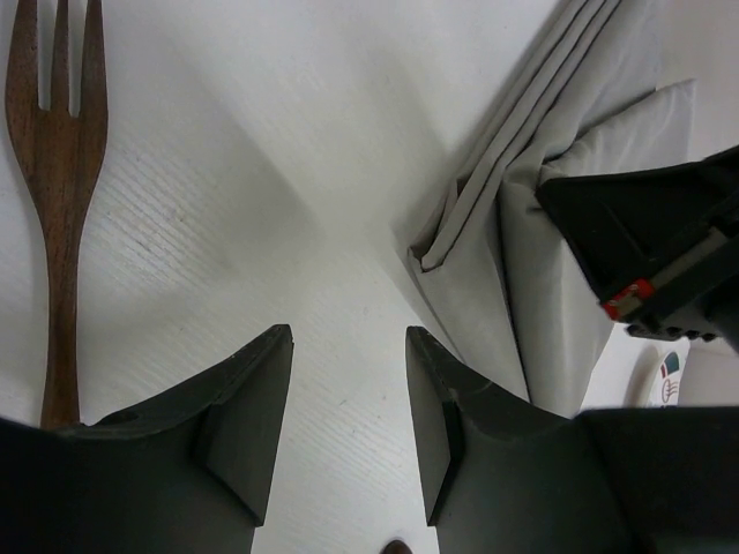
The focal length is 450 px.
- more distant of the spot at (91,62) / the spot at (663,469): spot at (91,62)
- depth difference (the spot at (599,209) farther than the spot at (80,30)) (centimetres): 8
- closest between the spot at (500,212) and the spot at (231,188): spot at (231,188)
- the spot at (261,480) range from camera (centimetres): 11
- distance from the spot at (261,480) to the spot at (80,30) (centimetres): 13
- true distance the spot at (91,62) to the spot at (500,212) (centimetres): 21
